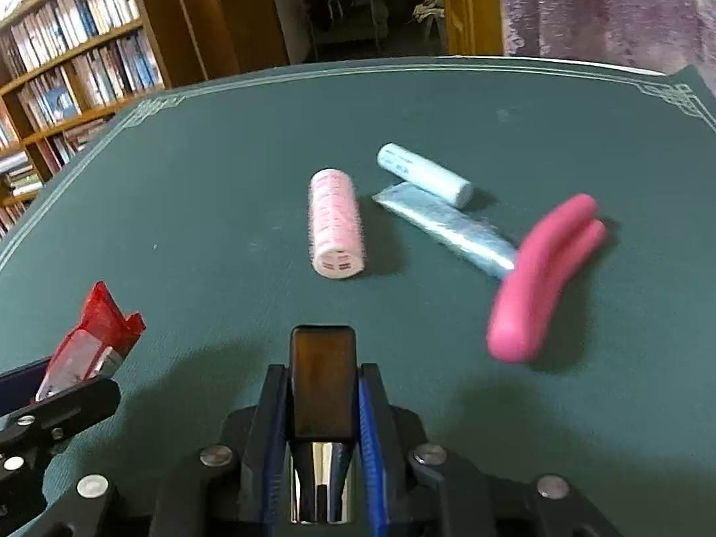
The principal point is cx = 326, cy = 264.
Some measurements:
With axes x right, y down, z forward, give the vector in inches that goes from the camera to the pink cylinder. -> (0.4, -0.8, 8.3)
